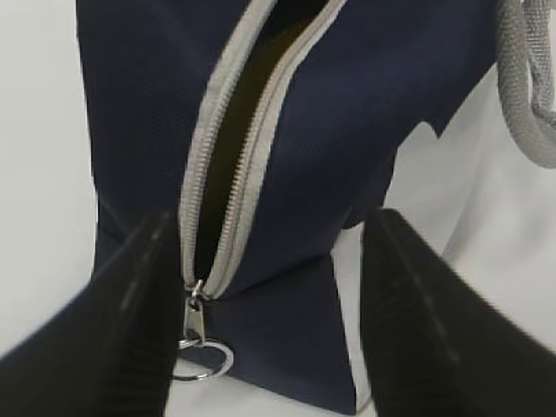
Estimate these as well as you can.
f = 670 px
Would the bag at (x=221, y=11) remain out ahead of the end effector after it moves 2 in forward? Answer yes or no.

Yes.

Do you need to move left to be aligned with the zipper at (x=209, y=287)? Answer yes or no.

Yes.

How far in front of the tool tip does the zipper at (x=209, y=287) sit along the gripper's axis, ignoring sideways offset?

8.8 cm.

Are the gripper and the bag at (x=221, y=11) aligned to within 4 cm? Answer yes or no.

Yes.

